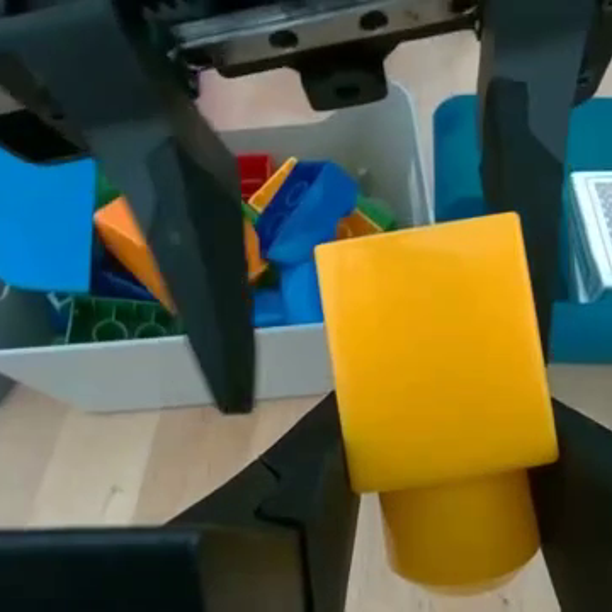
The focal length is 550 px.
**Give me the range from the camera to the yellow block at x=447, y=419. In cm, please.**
The estimated depth of the yellow block at x=447, y=419 from the camera is 8.6 centimeters.

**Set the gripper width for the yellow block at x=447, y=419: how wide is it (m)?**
A grasp on the yellow block at x=447, y=419 requires a jaw opening of about 0.032 meters.

